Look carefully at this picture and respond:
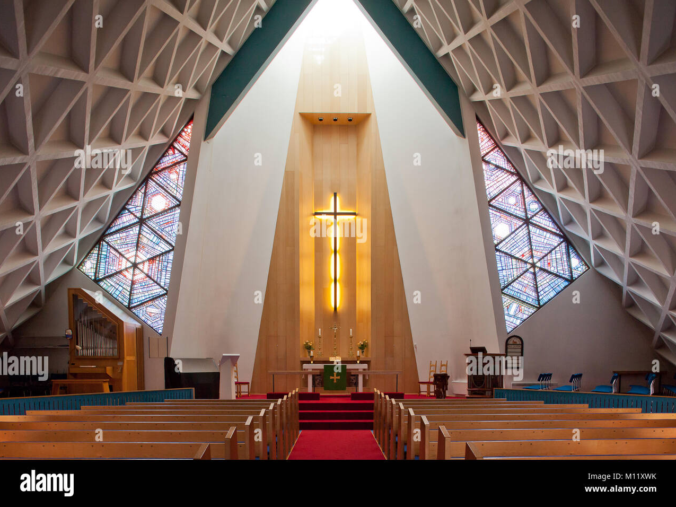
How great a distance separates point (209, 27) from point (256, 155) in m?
4.69

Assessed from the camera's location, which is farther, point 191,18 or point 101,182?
point 101,182

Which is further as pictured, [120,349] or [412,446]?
[120,349]

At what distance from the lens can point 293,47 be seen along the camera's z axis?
15267 mm

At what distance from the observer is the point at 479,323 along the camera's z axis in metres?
12.0

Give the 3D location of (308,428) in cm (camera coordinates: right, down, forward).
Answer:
(-54, 326, 929)

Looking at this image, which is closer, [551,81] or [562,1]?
[562,1]

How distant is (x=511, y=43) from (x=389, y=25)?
14.3ft

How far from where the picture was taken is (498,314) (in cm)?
1137

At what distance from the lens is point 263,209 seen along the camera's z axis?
14243 mm

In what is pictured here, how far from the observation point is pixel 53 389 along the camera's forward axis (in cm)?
923

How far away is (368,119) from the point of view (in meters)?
15.5

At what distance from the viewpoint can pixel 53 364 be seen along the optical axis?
43.5 feet

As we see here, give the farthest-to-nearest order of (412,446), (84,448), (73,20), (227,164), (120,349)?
(227,164), (120,349), (73,20), (412,446), (84,448)

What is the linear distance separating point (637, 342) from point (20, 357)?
54.0 ft

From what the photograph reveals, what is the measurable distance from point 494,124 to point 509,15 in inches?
167

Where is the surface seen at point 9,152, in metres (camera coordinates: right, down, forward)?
(-4.37, -1.35, 6.65)

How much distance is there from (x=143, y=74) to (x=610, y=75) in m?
7.26

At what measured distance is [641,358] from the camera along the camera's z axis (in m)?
13.5

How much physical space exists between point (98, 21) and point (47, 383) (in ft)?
31.7

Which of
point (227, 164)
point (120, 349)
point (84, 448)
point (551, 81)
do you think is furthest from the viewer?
point (227, 164)

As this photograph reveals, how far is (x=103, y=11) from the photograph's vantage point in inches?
268

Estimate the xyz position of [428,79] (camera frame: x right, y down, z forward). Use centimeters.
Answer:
(221, -426, 1226)
